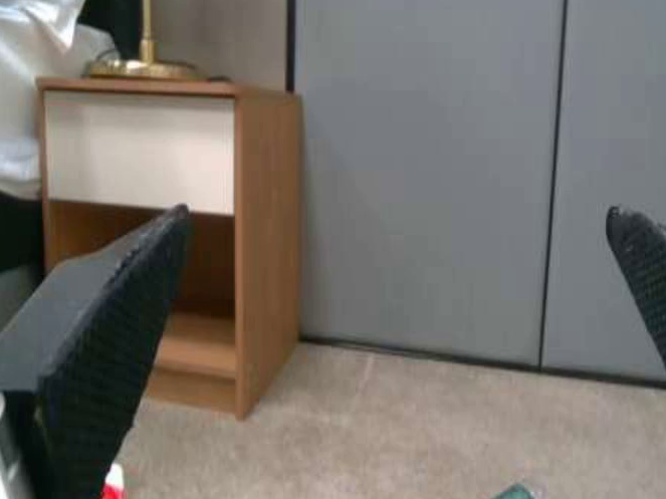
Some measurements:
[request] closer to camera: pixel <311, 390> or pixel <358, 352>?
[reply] Pixel <311, 390>.
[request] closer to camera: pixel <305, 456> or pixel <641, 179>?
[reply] Pixel <305, 456>.
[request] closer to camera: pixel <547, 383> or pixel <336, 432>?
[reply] Pixel <336, 432>.
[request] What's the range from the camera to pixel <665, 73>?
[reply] Around 0.808 m.
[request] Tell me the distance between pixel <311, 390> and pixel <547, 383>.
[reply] Around 0.447 m.
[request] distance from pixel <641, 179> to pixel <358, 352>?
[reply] Around 0.596 m.
